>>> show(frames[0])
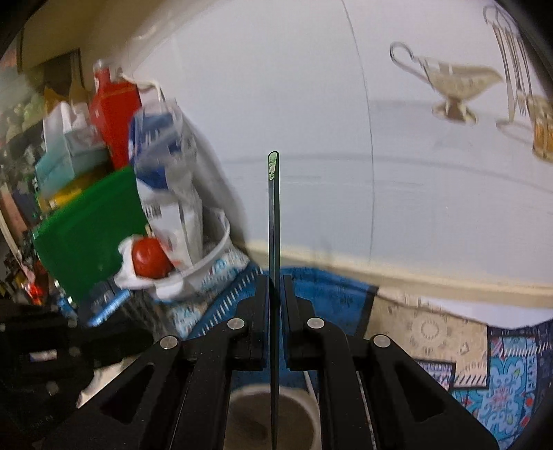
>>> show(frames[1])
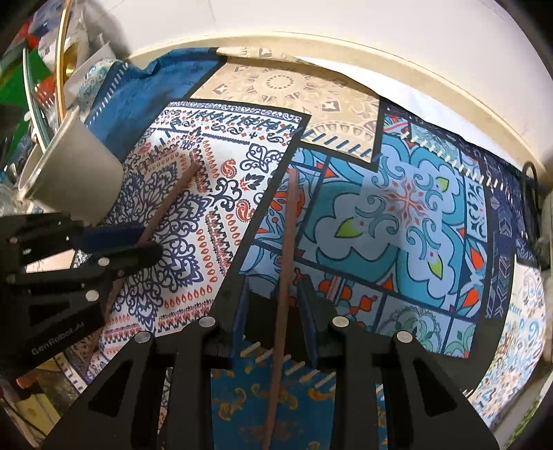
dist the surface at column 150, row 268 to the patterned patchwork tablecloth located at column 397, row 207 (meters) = 0.19
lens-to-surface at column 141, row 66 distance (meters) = 0.26
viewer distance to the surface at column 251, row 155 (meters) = 0.16
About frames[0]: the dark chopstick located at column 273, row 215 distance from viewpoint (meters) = 0.13
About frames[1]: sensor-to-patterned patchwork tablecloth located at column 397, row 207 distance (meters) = 0.14
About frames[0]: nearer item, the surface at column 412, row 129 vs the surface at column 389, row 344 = surface at column 389, row 344
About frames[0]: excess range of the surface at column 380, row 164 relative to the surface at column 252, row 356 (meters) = 0.14
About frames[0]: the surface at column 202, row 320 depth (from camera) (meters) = 0.31
